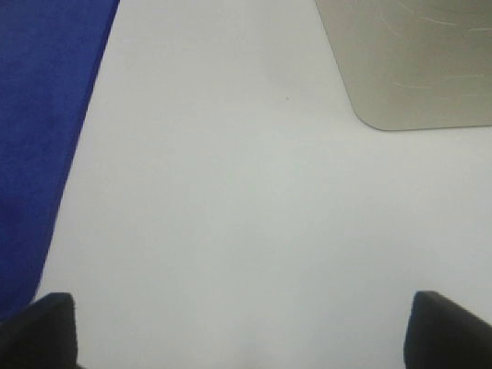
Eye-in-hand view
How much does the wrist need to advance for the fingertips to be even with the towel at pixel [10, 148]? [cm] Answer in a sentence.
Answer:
Looking down the gripper's axis, the fingertips are behind the towel at pixel [10, 148] by 29.8 cm.
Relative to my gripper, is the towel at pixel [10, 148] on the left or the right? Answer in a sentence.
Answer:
From the hand's current position, the towel at pixel [10, 148] is to the left.
